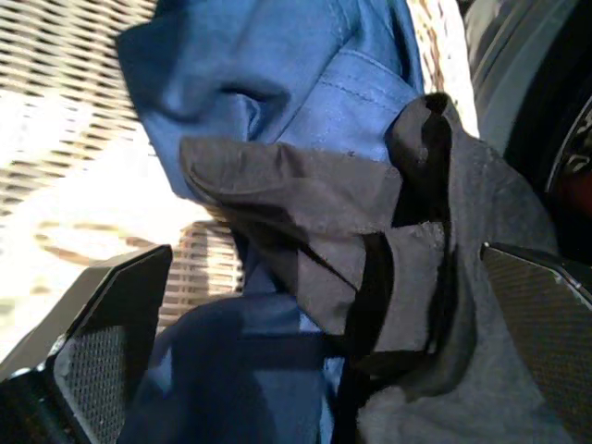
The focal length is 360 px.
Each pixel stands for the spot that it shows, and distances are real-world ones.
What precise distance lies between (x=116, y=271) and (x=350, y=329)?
86mm

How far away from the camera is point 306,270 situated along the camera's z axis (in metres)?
0.13

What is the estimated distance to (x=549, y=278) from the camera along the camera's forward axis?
75 millimetres

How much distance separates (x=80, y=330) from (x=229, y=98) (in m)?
0.10

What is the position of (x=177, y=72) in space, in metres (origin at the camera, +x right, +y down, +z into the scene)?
(-0.047, -0.059, 0.144)

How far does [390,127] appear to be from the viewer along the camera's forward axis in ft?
0.45

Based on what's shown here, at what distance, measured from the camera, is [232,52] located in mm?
138

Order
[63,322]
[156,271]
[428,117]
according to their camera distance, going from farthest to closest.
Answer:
[428,117], [156,271], [63,322]

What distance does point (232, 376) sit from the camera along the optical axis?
0.13 meters

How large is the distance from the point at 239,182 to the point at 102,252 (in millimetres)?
71

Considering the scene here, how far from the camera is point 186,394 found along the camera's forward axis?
126mm

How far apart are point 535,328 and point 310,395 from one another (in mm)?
83

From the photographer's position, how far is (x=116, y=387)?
0.243ft

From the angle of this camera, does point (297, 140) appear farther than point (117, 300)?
Yes

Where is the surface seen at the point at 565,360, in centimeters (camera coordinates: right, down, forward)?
(5.5, 2.8, 7.2)

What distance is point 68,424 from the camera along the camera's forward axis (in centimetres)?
6.0

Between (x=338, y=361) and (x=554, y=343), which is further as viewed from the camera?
(x=338, y=361)

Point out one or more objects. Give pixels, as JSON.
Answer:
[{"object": "black cloth", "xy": [417, 277]}, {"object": "navy cloth", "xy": [278, 74]}]
